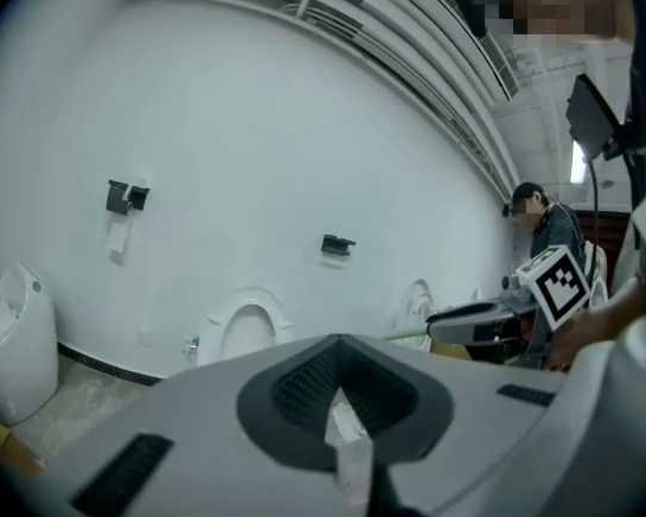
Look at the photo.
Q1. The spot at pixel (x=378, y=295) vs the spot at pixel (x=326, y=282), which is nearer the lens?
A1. The spot at pixel (x=326, y=282) is closer to the camera.

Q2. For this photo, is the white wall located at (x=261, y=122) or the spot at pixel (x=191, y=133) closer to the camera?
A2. The spot at pixel (x=191, y=133) is closest.

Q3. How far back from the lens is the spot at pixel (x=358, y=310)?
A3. Somewhere near 122 centimeters.

